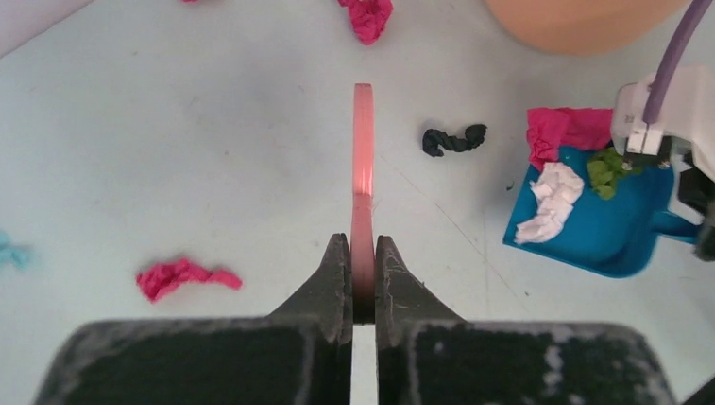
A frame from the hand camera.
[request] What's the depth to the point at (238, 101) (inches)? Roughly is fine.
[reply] 17
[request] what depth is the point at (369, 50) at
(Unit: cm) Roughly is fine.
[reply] 44
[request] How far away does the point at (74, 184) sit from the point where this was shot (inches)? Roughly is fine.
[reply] 17
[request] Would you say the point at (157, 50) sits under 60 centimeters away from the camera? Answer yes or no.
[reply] yes
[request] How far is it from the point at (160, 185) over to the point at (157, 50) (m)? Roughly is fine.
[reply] 0.15
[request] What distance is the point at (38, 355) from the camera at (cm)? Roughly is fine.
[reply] 41
